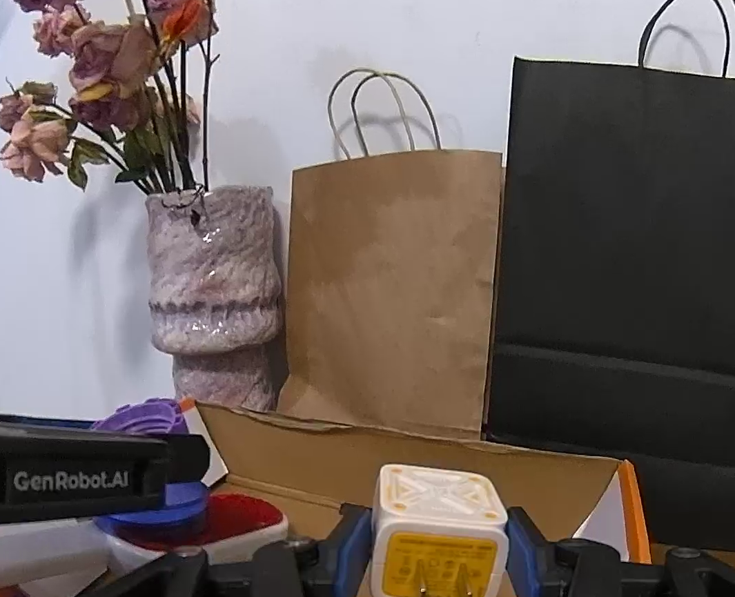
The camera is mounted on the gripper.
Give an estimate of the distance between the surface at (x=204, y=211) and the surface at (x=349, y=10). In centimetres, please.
approximately 24.9 cm
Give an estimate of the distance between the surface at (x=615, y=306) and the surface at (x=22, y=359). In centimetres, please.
approximately 100.5 cm
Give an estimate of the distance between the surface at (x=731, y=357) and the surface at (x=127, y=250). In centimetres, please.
approximately 68.4 cm
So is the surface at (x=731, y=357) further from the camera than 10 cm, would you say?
yes
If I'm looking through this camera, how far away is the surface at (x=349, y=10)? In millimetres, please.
approximately 465 mm
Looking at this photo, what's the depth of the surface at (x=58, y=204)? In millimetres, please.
approximately 718 mm
